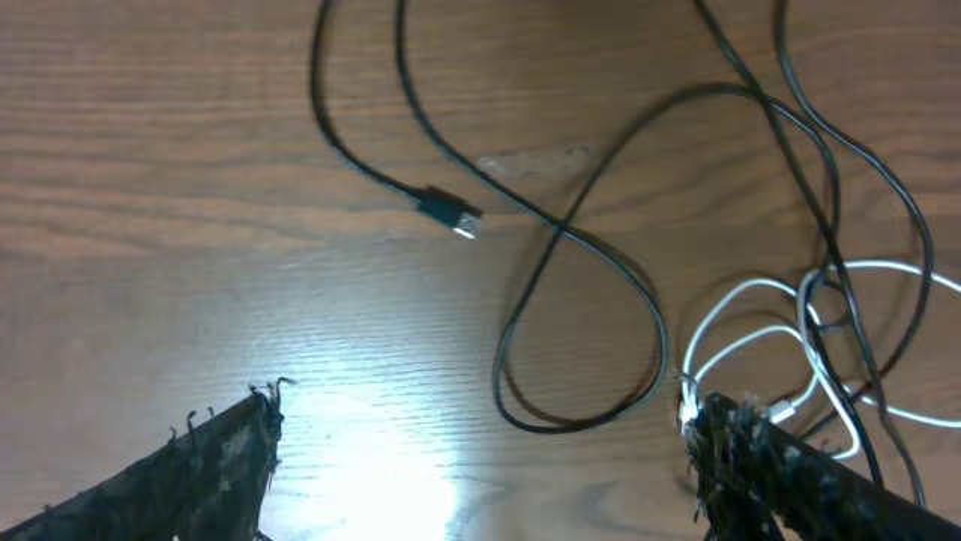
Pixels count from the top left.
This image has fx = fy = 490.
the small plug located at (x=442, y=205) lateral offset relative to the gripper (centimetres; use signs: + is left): +2
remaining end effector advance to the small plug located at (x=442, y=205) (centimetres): 22
